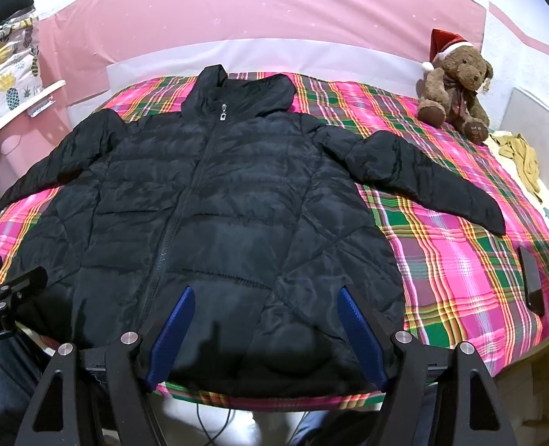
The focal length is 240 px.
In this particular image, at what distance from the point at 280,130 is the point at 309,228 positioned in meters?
0.256

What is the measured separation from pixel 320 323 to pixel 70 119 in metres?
1.513

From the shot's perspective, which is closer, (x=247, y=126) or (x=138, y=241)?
(x=138, y=241)

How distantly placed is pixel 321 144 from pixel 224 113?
23.5 cm

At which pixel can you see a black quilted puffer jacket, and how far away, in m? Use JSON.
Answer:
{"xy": [207, 215], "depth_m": 0.268}

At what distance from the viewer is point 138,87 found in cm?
74.2

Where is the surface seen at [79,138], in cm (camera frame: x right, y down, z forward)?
(-41.1, -18.5, 36.3)

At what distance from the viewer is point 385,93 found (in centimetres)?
79.3

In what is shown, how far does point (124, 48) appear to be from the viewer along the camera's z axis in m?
0.686

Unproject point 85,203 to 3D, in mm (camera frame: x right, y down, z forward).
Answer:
(-277, -31, 273)

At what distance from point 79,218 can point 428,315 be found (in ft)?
1.542

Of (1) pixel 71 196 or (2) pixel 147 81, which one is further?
(2) pixel 147 81

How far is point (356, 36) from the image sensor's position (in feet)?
2.232

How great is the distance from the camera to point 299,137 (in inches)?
16.66

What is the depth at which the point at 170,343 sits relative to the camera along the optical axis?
0.076m

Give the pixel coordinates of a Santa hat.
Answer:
[442, 43]

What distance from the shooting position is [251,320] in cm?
19.1

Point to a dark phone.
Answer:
(532,281)

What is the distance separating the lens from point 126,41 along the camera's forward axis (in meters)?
0.666

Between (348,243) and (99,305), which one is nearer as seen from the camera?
(99,305)
